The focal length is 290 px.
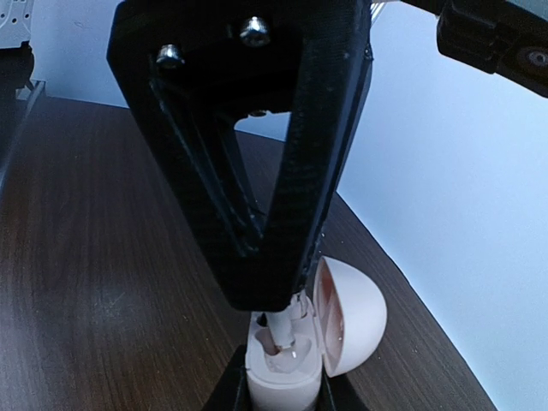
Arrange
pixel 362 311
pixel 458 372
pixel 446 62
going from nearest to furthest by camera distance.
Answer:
1. pixel 362 311
2. pixel 458 372
3. pixel 446 62

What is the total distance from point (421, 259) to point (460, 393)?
0.992 feet

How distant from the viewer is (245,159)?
0.620 meters

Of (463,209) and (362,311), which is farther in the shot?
(463,209)

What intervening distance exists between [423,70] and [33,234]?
79.7 cm

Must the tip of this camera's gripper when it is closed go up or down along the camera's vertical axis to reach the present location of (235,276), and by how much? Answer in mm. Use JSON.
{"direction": "up", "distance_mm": 38}

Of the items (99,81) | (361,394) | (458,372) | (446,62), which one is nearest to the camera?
(361,394)

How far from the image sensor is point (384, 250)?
656 millimetres

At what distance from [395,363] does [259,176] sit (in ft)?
1.410

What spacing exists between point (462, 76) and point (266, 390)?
0.703 m

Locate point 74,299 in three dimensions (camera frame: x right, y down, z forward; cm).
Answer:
(-19.6, 9.2, 22.3)

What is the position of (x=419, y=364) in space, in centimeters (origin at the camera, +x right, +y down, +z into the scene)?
(23.5, 26.6, 39.1)

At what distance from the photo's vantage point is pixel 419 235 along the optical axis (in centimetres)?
59.4

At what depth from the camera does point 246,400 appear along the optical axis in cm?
6.7

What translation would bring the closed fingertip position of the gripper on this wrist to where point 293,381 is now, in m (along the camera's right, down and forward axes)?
(0.002, -0.009, -0.027)

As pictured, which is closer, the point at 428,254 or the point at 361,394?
the point at 361,394

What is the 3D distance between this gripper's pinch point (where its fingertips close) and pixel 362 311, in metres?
0.037

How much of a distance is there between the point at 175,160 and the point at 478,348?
0.669m

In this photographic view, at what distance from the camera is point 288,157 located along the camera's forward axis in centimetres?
5.7

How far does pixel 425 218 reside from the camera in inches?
23.00

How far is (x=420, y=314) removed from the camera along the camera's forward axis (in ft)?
1.650

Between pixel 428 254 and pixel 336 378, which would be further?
pixel 428 254

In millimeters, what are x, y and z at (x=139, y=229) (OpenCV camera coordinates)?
(-173, 32, 335)

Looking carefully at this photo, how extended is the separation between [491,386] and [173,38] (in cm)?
73.0

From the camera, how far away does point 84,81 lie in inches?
19.14

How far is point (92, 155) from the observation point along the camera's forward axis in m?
0.382

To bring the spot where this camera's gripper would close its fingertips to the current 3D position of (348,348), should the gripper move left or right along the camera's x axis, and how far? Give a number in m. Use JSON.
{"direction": "right", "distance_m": 0.017}
